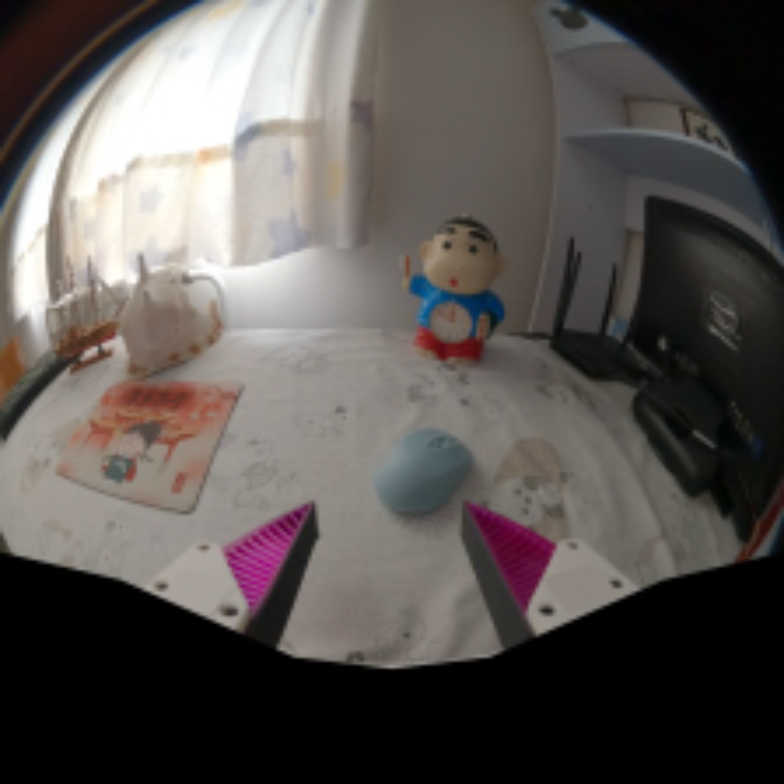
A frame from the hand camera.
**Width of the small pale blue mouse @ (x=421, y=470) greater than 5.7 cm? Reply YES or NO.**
YES.

